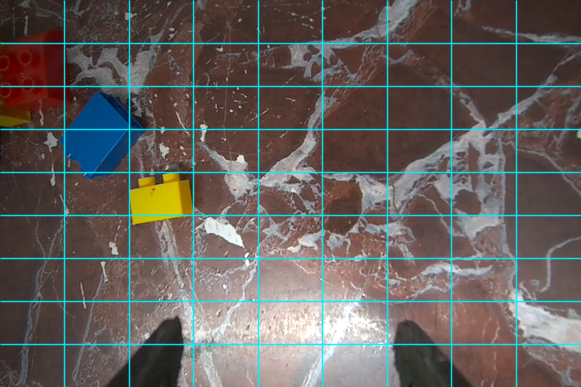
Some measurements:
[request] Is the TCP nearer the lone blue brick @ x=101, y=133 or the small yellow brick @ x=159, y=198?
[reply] Go with the small yellow brick.
